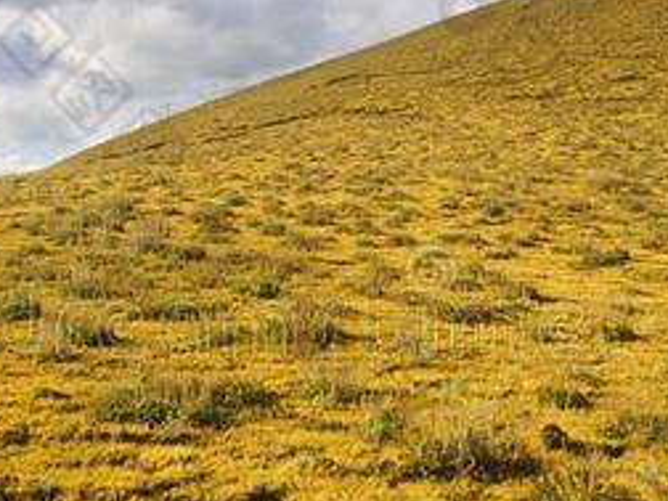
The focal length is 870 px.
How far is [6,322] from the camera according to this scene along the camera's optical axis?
11.9m

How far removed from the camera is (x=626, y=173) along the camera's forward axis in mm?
28010

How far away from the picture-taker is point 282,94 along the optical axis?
58.1 meters

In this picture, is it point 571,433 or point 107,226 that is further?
point 107,226

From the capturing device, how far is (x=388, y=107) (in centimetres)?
4587

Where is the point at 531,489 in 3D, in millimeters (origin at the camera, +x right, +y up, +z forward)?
(1557, -1893, 6815)

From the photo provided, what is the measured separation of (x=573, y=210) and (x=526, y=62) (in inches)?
1215

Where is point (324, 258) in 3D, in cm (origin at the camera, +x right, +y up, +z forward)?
(-19, -17, 1670)

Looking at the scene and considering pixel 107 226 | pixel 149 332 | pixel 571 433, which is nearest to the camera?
pixel 571 433

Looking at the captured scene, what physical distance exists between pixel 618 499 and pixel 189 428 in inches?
151

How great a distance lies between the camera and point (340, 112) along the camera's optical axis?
4674 cm

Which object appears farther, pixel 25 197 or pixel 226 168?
pixel 226 168

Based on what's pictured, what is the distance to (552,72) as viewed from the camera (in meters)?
48.8

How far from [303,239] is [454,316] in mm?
6639

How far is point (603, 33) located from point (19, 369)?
52191 mm

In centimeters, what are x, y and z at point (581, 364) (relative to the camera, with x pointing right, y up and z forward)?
(290, -135, 1022)

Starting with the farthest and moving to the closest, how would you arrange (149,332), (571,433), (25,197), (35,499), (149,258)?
(25,197) > (149,258) > (149,332) > (571,433) > (35,499)

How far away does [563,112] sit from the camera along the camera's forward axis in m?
40.4

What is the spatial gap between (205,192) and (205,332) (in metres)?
15.4

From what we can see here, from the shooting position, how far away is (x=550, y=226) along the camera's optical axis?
2092 cm

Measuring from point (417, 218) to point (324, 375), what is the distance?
12.5 m

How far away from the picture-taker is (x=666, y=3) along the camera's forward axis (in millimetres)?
59883

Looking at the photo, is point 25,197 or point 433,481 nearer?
point 433,481
